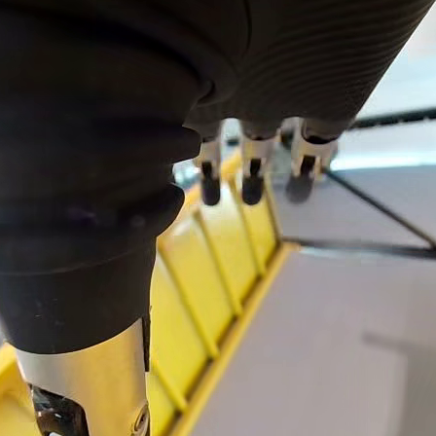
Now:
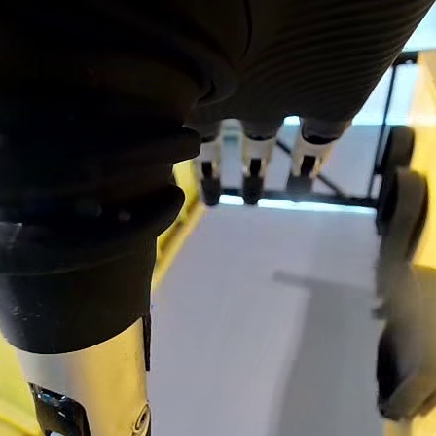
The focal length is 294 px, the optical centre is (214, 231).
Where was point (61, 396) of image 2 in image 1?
on the gripper
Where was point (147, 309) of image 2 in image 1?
on the gripper
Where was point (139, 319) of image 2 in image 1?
on the gripper
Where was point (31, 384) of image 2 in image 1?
on the gripper
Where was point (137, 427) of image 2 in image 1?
on the gripper
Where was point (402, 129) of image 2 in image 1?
out of view
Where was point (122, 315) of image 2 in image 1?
on the gripper
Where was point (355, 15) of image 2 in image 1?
on the gripper
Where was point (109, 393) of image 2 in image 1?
on the gripper
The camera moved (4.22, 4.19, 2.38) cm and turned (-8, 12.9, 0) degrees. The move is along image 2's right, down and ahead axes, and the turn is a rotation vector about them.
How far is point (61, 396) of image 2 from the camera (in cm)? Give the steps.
Match in image 1: it moves with the camera, so can't triangulate
Estimated depth: about 7.2 cm
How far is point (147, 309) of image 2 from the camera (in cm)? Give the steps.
Match in image 1: it moves with the camera, so can't triangulate
Estimated depth: about 7.7 cm
